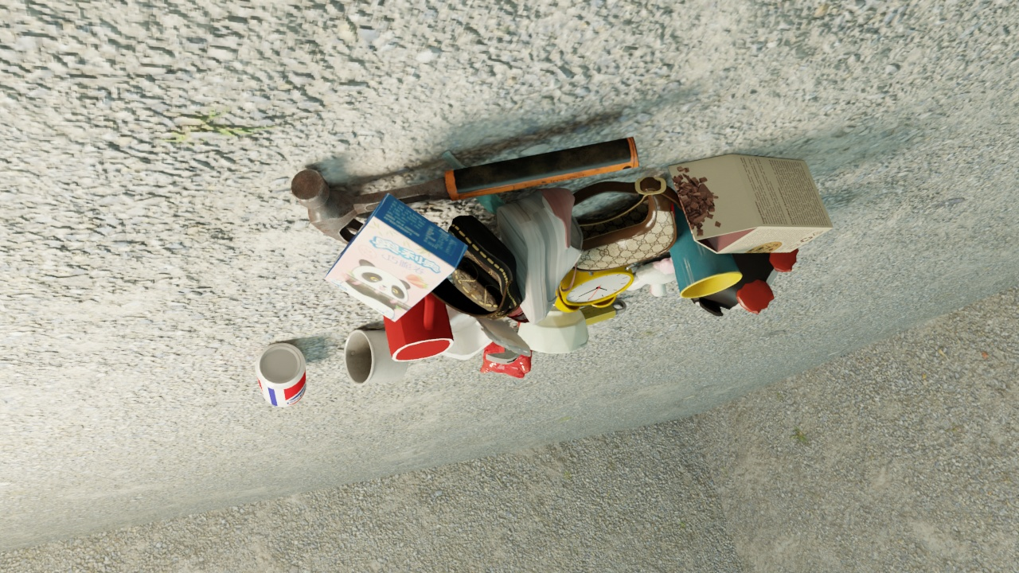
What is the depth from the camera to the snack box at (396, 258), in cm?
70.1
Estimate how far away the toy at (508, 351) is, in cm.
130.7
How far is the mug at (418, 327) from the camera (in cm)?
94.3
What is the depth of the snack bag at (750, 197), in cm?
87.2
